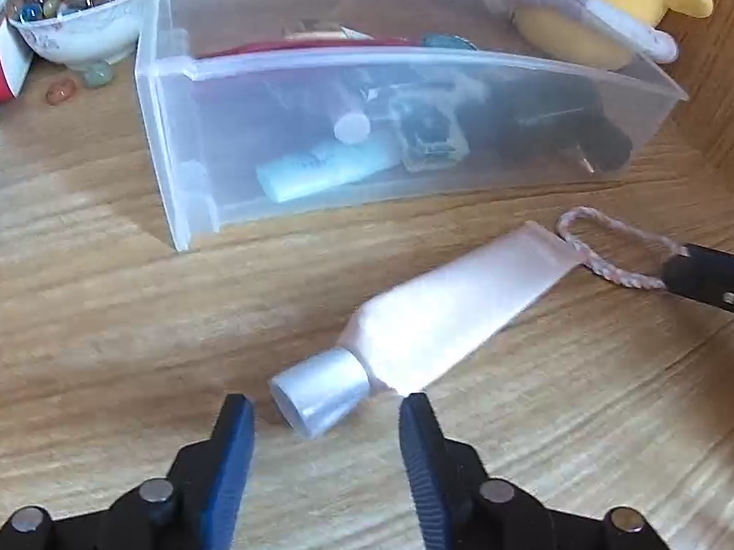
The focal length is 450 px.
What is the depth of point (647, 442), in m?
0.137
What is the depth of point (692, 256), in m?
0.158
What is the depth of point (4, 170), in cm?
18.0
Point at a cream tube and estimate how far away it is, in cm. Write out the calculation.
Pixel: (445, 312)
Endpoints: (395, 286), (454, 366)
Span in the image = √((454 − 395)² + (366 − 286)²) = 99 px
Actual span ≈ 3.2 cm
Distance from the camera = focal length × actual span ÷ span in the image = 450 × 3.2 ÷ 99 = 14.5 cm
